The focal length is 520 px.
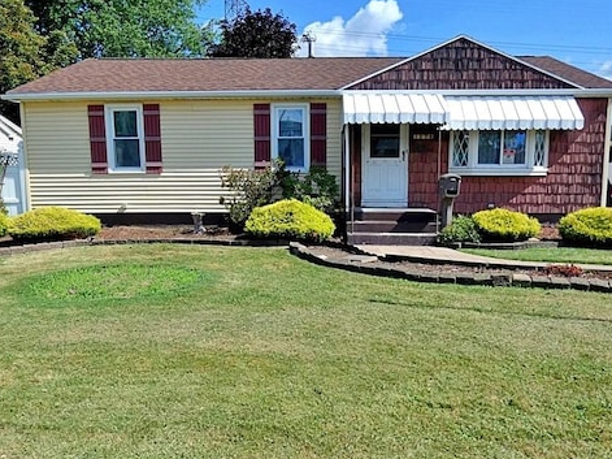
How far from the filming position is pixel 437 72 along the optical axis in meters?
11.6

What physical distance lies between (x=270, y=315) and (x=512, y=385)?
255 cm

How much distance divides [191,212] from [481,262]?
7.43 meters

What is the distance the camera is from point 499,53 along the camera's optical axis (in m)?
11.5

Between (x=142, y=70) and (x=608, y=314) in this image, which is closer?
(x=608, y=314)

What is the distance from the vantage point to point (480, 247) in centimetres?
921

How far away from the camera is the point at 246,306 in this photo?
571 centimetres

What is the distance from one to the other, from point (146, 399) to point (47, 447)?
0.69 m

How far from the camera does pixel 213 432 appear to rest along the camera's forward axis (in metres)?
2.95

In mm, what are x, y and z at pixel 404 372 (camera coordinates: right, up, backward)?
(729, -1054, -3798)

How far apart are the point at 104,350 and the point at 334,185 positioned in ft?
26.7

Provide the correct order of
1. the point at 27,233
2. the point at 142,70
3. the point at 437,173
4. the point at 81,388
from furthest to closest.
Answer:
the point at 142,70
the point at 437,173
the point at 27,233
the point at 81,388

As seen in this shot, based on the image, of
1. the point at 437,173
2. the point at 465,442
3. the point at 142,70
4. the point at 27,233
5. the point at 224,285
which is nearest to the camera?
the point at 465,442

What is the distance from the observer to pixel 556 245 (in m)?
9.61

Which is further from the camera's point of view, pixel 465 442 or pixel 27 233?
pixel 27 233

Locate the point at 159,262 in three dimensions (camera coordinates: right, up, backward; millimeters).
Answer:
(-2335, -522, -8339)

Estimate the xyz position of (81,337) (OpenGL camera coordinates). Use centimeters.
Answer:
(-201, -97, -468)

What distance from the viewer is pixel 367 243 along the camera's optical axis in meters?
9.74

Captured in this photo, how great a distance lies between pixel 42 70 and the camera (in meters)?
25.1

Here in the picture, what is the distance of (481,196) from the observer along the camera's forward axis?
469 inches

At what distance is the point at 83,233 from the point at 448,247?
721 cm

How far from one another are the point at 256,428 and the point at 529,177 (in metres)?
10.5

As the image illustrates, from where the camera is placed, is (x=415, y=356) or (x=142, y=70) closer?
(x=415, y=356)
